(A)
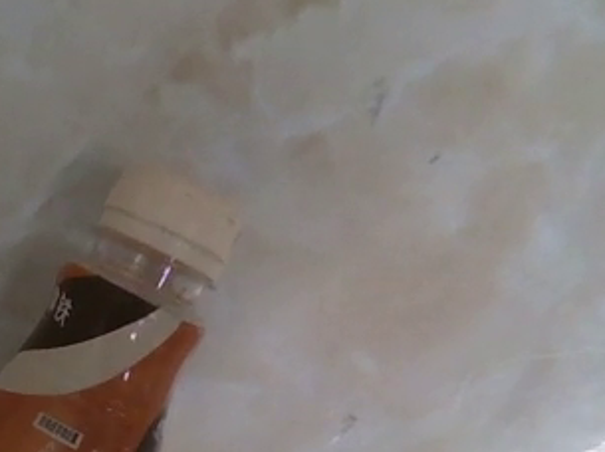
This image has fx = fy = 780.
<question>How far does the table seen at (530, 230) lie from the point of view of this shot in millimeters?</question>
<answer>211 millimetres</answer>
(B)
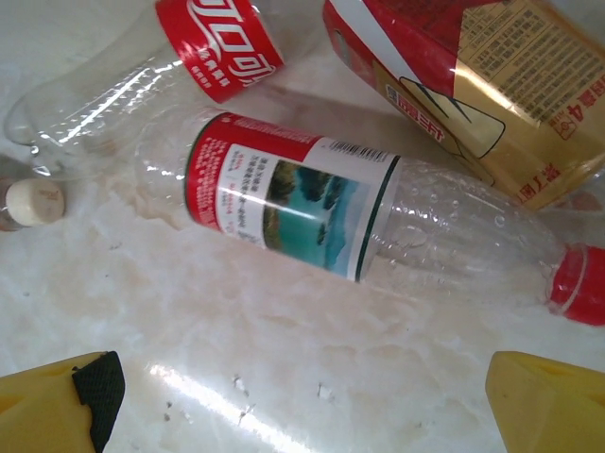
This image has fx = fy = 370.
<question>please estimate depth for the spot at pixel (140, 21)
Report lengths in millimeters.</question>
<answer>222 millimetres</answer>
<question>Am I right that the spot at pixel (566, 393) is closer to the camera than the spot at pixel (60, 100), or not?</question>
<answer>yes</answer>
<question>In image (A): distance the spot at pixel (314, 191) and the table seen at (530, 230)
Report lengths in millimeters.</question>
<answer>56 millimetres</answer>
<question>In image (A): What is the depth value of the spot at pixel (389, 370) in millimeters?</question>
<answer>208 millimetres</answer>
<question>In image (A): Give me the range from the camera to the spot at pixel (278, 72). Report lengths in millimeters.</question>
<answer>208 millimetres</answer>
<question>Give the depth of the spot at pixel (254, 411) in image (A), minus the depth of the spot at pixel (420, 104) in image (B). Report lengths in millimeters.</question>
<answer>40 millimetres</answer>
